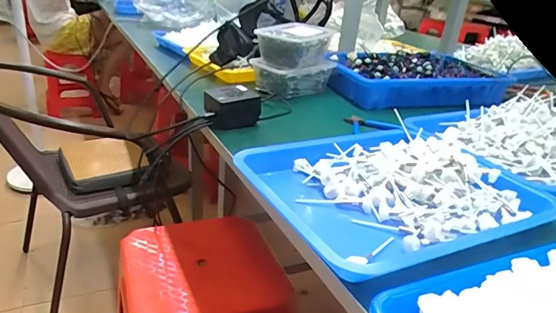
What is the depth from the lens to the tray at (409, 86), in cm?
97.8
